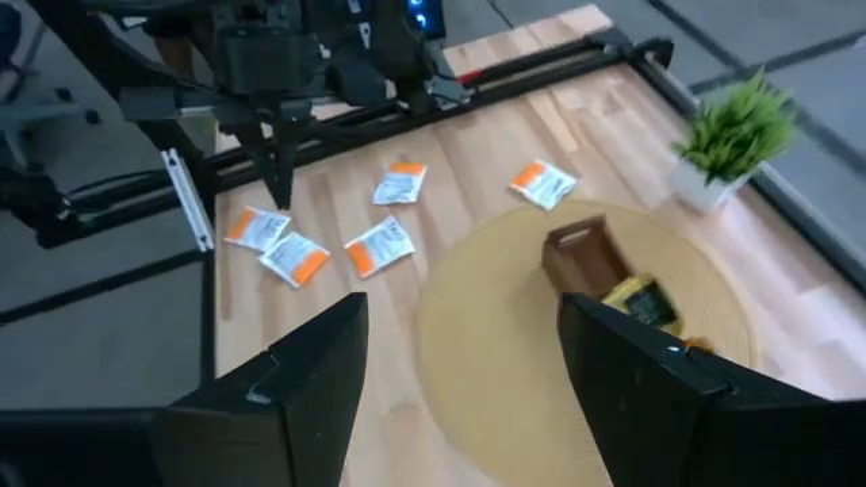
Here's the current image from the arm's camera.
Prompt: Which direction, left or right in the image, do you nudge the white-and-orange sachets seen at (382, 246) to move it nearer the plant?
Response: right

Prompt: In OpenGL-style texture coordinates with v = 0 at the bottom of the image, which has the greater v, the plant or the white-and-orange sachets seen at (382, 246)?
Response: the plant

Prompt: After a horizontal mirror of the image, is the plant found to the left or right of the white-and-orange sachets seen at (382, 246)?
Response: left

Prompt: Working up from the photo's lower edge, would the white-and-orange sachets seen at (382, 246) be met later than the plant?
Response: no

